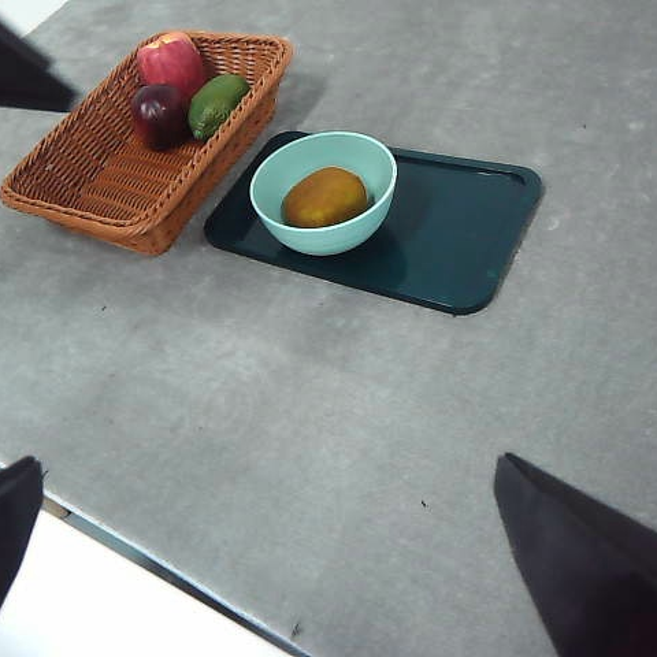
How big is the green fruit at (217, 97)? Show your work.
Physical size ≈ 7.1 cm
Edges: (191, 129), (236, 75)
Size in the image = √((236 - 191)² + (129 - 75)²) = 70 px
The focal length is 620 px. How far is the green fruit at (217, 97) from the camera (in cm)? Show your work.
Depth = focal length × physical size / size in the image = 620 × 7.1 / 70 = 62.9 cm
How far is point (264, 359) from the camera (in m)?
0.481
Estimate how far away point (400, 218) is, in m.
0.538
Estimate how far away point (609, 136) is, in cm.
54.3
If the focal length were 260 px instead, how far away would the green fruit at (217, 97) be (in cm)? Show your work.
Depth = focal length × physical size / size in the image = 260 × 7.1 / 70 = 26.4 cm
